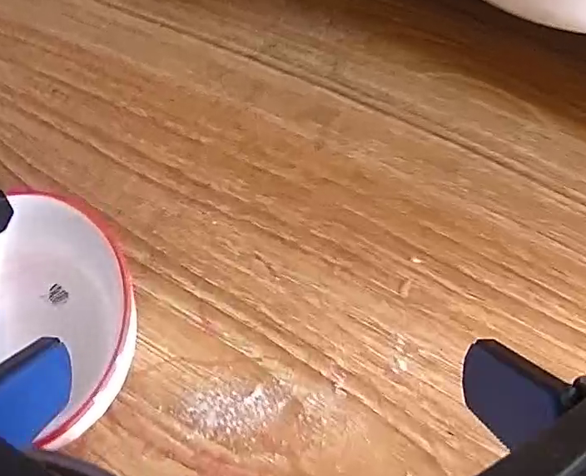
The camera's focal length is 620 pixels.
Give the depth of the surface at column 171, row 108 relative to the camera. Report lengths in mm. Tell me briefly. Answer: Approximately 259 mm.
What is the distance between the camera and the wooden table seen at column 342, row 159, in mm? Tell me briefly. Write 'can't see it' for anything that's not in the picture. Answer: Roughly 242 mm.
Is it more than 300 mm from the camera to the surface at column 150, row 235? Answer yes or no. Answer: no
